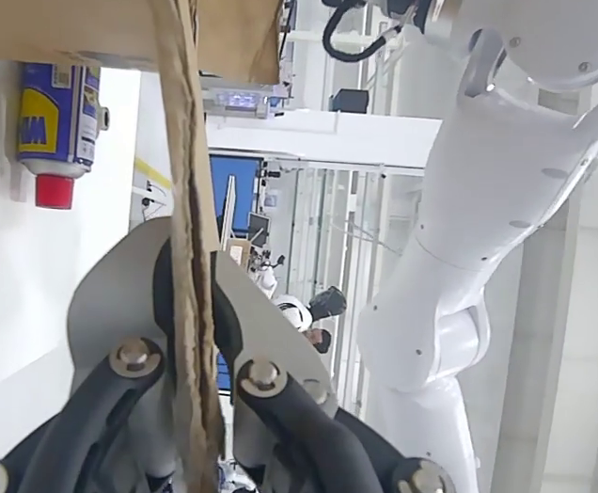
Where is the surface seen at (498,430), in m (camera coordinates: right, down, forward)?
(2.446, 2.295, 6.014)

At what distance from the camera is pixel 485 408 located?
6.008 m

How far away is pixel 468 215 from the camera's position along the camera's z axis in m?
0.392

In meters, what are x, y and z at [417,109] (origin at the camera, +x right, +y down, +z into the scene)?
(1.500, -1.779, 6.291)

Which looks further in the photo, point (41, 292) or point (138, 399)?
point (41, 292)

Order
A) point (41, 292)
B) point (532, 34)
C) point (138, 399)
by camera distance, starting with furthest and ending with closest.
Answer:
point (41, 292)
point (532, 34)
point (138, 399)

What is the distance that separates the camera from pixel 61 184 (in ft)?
1.223

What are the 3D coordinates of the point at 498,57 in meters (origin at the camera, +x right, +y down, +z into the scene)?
(0.138, -0.132, 0.345)

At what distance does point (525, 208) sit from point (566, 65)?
0.102m

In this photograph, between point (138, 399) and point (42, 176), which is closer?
point (138, 399)

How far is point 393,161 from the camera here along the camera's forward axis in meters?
5.858

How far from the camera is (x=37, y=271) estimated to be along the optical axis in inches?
16.44

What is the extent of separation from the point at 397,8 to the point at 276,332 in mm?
360

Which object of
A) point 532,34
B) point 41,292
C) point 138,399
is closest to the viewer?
point 138,399

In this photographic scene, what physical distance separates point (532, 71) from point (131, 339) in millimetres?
326

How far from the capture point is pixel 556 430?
5.331 m

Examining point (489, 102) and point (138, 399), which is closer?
point (138, 399)

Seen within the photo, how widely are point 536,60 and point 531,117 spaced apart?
39mm

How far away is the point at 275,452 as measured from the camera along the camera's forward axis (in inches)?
3.21

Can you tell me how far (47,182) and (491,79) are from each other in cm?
36.4

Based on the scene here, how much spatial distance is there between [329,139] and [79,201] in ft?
18.126

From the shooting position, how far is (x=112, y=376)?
80 mm

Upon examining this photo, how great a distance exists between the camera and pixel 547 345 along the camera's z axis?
555.1 centimetres
